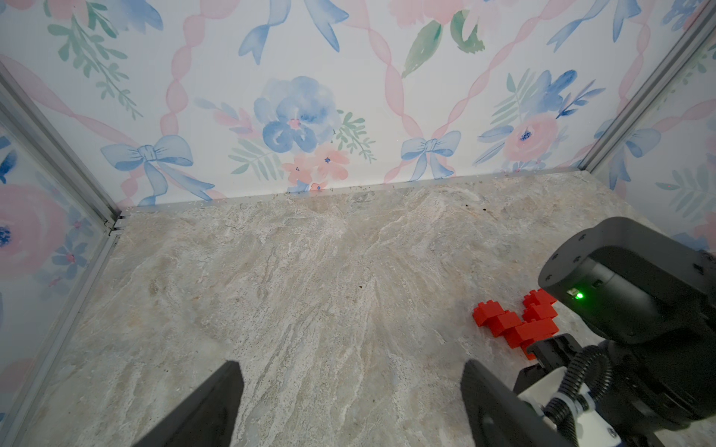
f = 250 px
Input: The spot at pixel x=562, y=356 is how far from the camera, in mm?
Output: I'd say 243 millimeters.
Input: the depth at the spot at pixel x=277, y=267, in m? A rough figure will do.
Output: I'd estimate 0.44 meters.
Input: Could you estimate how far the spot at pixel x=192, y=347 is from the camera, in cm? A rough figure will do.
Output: Around 35 centimeters.
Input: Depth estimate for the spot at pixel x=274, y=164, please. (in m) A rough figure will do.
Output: Maybe 0.53 meters.
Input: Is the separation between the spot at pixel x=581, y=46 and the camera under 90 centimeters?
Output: Yes
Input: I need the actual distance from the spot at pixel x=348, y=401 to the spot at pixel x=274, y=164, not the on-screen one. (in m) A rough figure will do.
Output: That's roughly 0.42 meters.
